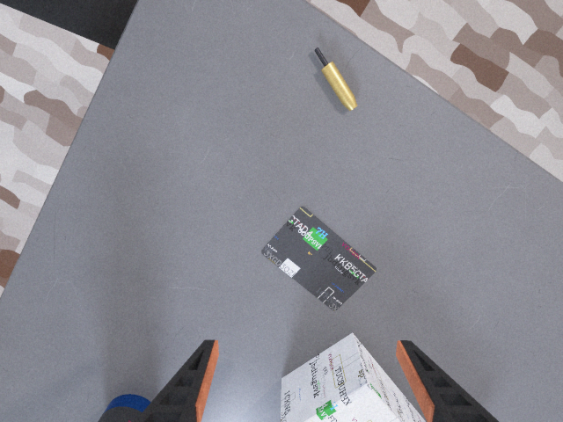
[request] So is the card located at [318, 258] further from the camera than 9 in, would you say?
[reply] yes
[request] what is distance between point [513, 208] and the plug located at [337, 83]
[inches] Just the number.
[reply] 6.9
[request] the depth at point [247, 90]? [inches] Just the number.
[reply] 10.2
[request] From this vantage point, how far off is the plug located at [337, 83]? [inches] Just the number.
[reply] 9.7
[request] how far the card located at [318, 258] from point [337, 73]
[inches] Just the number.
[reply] 5.8
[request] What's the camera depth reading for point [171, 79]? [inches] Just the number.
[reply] 10.2
